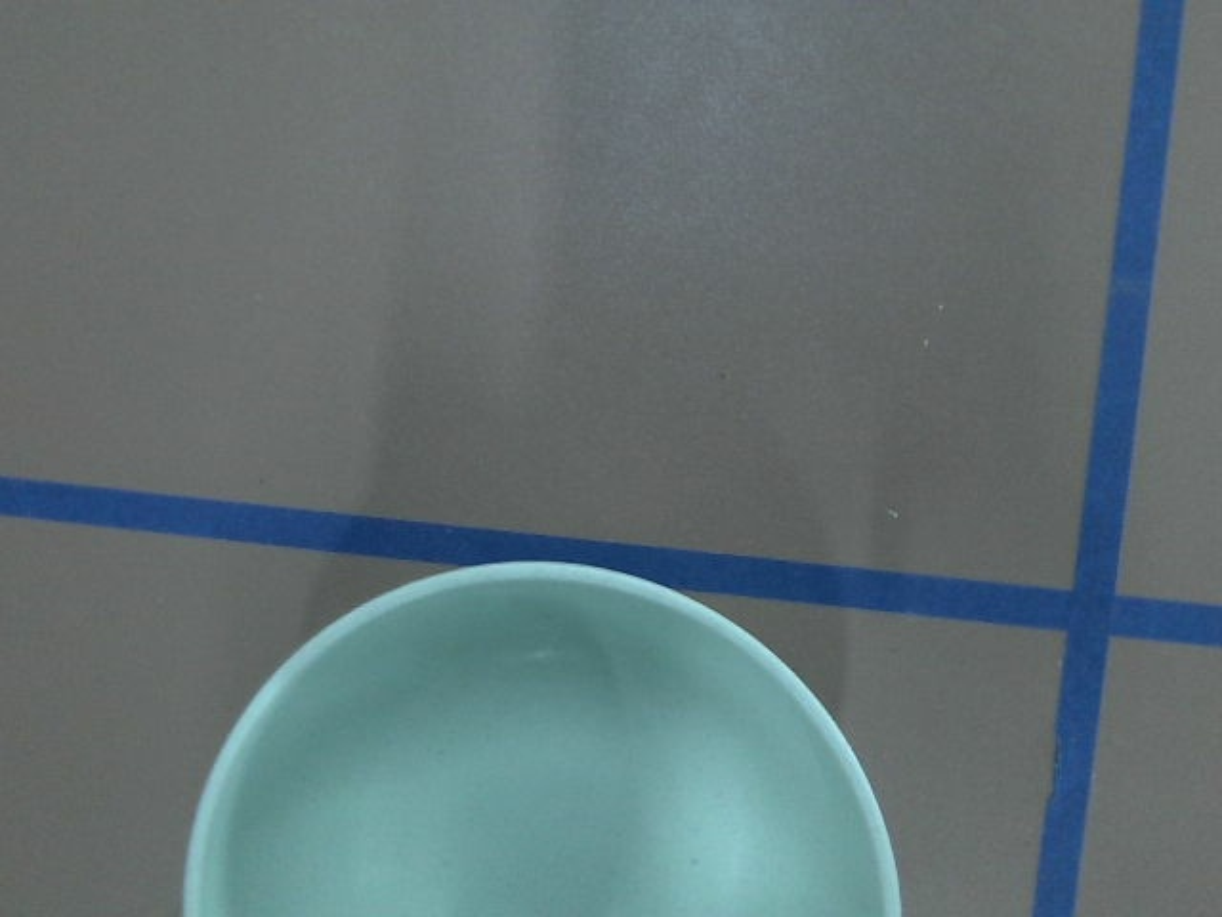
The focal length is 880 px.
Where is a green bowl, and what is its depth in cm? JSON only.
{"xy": [510, 740], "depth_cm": 21.4}
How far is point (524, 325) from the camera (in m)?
0.220
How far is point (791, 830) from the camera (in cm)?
19.2
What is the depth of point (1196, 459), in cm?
21.1
